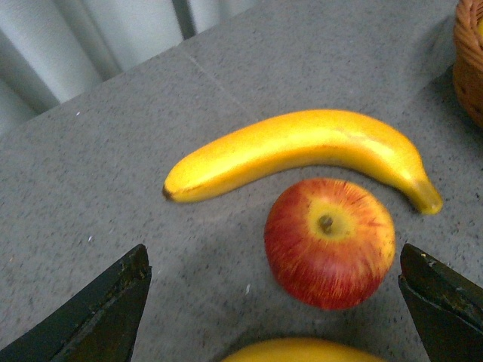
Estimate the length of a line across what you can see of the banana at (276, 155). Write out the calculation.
True size: about 17.7 cm
Endpoints: (193, 152), (422, 163)
Size in pixels = sqrt((422 - 193)^2 + (163 - 152)^2) = 229 px
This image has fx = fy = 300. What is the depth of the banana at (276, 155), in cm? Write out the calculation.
Distance from the camera = focal length * true size / size in pixels = 300 * 17.7 / 229 = 23.2 cm
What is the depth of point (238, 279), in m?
0.214
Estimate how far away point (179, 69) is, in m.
0.369
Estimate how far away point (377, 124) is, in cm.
23.4
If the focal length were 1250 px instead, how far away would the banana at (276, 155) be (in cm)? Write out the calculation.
Distance from the camera = focal length * true size / size in pixels = 1250 * 17.7 / 229 = 96.6 cm
